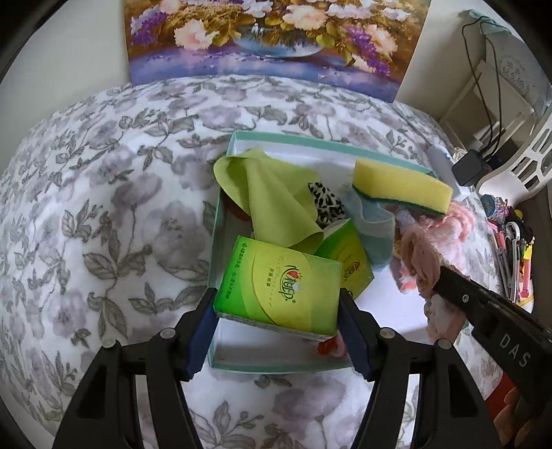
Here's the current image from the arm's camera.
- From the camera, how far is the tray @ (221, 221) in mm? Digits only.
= 186
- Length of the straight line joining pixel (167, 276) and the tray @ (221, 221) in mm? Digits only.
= 73
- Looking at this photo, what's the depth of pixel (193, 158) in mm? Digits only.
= 230
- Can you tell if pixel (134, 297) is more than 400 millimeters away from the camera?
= no
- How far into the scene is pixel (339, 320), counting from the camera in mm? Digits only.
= 99
